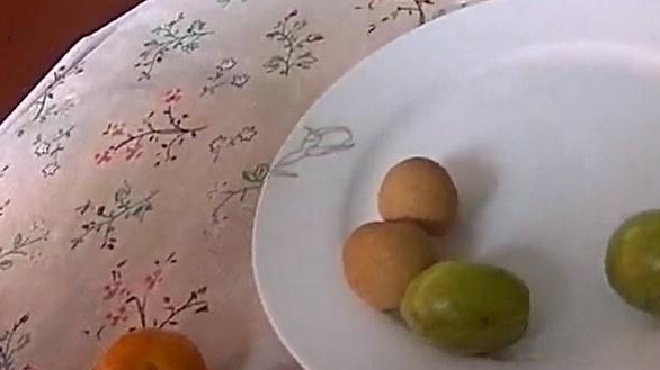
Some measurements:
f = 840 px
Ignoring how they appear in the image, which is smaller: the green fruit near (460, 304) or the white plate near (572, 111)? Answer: The green fruit
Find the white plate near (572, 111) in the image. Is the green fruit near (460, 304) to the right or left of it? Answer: Left
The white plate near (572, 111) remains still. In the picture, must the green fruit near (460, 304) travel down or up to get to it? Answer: Up
